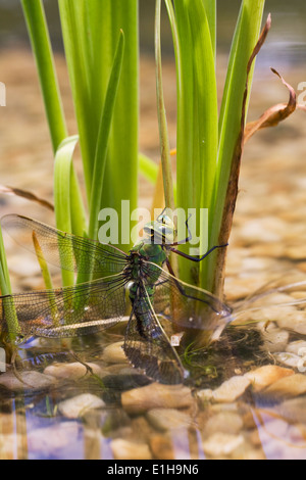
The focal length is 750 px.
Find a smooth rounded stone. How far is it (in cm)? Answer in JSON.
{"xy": [156, 397], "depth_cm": 26.7}
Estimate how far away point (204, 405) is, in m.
0.264
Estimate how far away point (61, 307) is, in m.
0.292
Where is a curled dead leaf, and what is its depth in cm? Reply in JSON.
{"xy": [272, 112], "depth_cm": 28.0}
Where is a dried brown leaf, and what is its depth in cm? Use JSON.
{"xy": [235, 174], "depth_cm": 27.5}
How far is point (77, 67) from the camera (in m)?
0.299
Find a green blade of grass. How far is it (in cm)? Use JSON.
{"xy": [105, 139], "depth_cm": 28.3}
